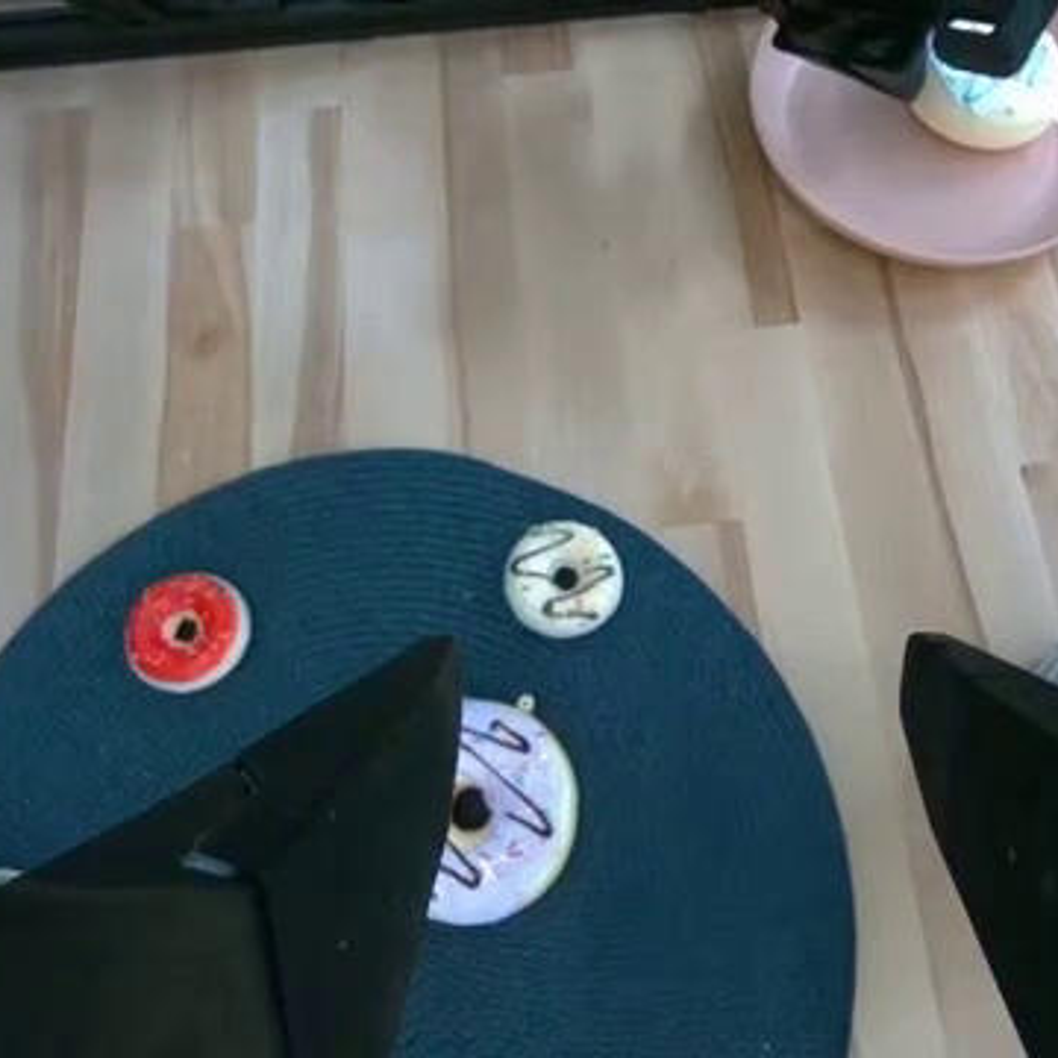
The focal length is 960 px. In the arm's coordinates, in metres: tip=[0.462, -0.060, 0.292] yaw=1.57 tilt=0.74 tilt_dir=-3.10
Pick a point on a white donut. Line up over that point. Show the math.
White donut: at (562, 562)
Going straight down, the gripper lands at: (667, 841)
Gap right in the image ≈ -0.042 m
Gap up in the image ≈ 0.111 m
Image right, in the arm's axes = (cos(yaw), sin(yaw)) = (cos(1.57), sin(1.57)) = (0.001, 1.000)
Image up, in the arm's axes = (-sin(yaw), cos(yaw)) = (-1.000, 0.001)
Move = gap right × image right + gap up × image up = -0.042 × (0.001, 1.000) + 0.111 × (-1.000, 0.001) = (-0.111, -0.042) m
New position = tip + move = (0.462, -0.060) + (-0.111, -0.042) = (0.351, -0.102) m
Length of the move = √((-0.111)² + (-0.042)²) = 0.119 m
Lined up before moving (within 0.02 m)? 0.119 ≥ 0.02, so no
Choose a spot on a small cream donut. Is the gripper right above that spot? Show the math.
Small cream donut: at (985, 113)
Going straight down, the gripper lands at: (667, 841)
Gap right in the image ≈ 0.161 m
Gap up in the image ≈ 0.331 m
Image right, in the arm's axes = (cos(yaw), sin(yaw)) = (cos(1.57), sin(1.57)) = (0.001, 1.000)
Image up, in the arm's axes = (-sin(yaw), cos(yaw)) = (-1.000, 0.001)
Move = gap right × image right + gap up × image up = 0.161 × (0.001, 1.000) + 0.331 × (-1.000, 0.001) = (-0.331, 0.161) m
New position = tip + move = (0.462, -0.060) + (-0.331, 0.161) = (0.131, 0.101) m
Length of the move = √((-0.331)² + 0.161²) = 0.368 m
Lined up (within 0.02 m)? 0.368 ≥ 0.02, so no
